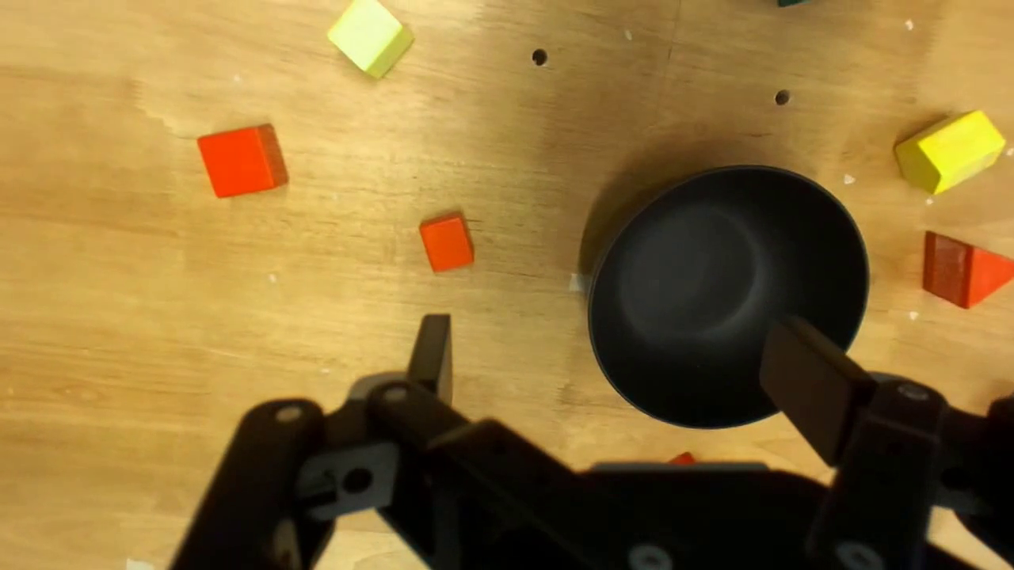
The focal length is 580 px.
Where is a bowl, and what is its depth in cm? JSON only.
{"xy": [712, 286], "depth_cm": 41.3}
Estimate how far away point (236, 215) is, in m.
0.387
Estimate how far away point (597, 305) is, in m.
0.372
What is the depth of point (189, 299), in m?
0.405
